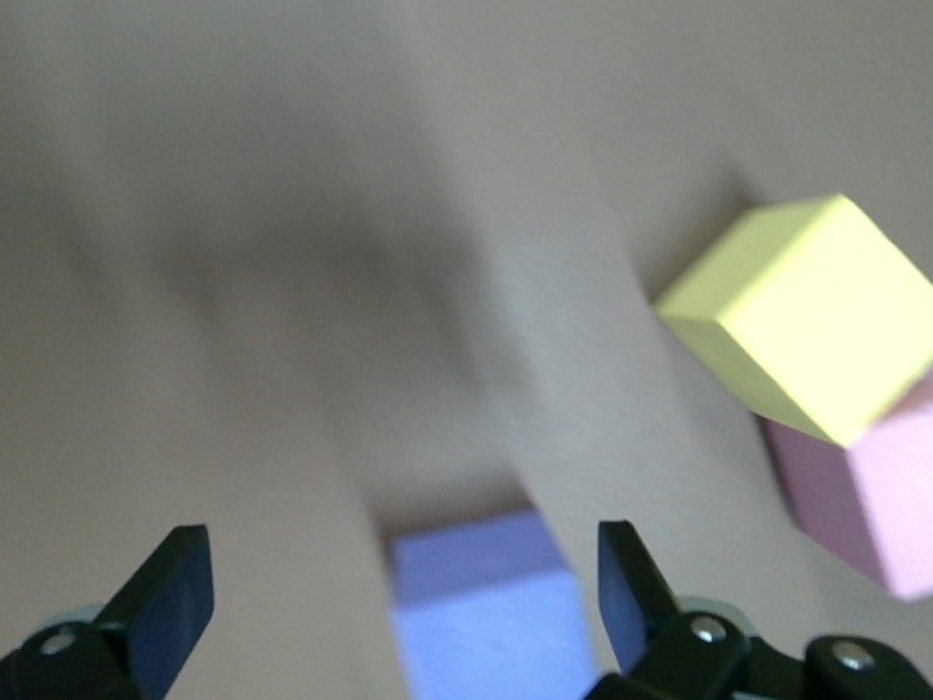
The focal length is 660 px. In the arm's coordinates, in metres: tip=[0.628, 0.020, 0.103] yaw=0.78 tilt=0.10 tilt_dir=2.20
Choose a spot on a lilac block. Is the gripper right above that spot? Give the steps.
Lilac block: pixel (898, 503)
Where the gripper would land: (417, 435)
Offset right in the image ~ 0.161 m
Offset up in the image ~ -0.013 m
Image right, in the arm's axes = (cos(yaw), sin(yaw)) = (cos(0.78), sin(0.78)) = (0.711, 0.703)
Image up, in the arm's axes = (-sin(yaw), cos(yaw)) = (-0.703, 0.711)
Move = offset right * image right + offset up * image up = 0.161 * (0.711, 0.703) + (-0.013) * (-0.703, 0.711) = (0.124, 0.104) m
Target = tip + move = (0.628, 0.020) + (0.124, 0.104) = (0.752, 0.124) m
Length of the move = sqrt(0.124**2 + 0.104**2) = 0.162 m
Lined up (within 0.02 m)? 0.162 >= 0.02, so no
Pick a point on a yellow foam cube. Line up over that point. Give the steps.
Yellow foam cube: pixel (818, 324)
Where the gripper would land: (417, 435)
Offset right in the image ~ 0.132 m
Offset up in the image ~ 0.048 m
Image right, in the arm's axes = (cos(yaw), sin(yaw)) = (cos(0.78), sin(0.78)) = (0.711, 0.703)
Image up, in the arm's axes = (-sin(yaw), cos(yaw)) = (-0.703, 0.711)
Move = offset right * image right + offset up * image up = 0.132 * (0.711, 0.703) + 0.048 * (-0.703, 0.711) = (0.060, 0.127) m
Target = tip + move = (0.628, 0.020) + (0.060, 0.127) = (0.688, 0.147) m
Length of the move = sqrt(0.060**2 + 0.127**2) = 0.140 m
Lined up already (within 0.02 m)? 0.140 >= 0.02, so no
